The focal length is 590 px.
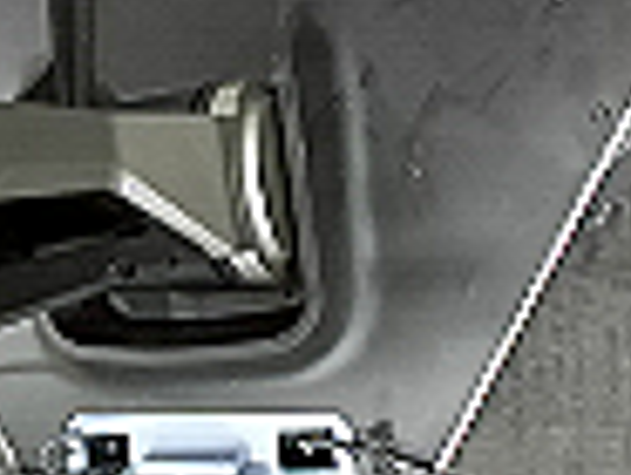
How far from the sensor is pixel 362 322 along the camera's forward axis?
1.296 feet

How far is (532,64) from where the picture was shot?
0.364m

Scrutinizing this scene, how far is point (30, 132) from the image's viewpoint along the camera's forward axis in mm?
212

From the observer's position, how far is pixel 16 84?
1.518ft

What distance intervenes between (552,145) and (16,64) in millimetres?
403

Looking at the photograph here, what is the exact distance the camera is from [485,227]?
374 mm

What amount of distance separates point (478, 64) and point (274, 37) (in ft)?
0.489

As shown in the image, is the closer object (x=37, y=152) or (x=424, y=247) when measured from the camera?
(x=37, y=152)

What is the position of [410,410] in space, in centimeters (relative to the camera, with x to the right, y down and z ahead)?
(6.2, 11.3, 38.9)

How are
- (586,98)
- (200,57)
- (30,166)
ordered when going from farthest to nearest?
(200,57), (586,98), (30,166)

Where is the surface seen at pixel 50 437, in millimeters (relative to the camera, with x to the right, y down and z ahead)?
(-209, 158, 460)

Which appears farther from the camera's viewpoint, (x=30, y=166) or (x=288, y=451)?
(x=288, y=451)

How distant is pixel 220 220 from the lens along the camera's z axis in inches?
12.68

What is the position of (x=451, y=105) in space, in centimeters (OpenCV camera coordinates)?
(8.6, -8.4, 37.7)

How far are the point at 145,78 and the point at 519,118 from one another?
27.9 centimetres

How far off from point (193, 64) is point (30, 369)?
273 millimetres

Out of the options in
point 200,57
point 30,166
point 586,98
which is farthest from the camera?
point 200,57

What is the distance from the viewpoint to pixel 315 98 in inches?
15.74

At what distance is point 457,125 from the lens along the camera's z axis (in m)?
0.377

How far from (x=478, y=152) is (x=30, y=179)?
264mm

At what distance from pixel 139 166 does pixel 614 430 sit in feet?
2.288

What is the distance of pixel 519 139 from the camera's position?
0.368 m

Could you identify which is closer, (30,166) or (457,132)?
(30,166)
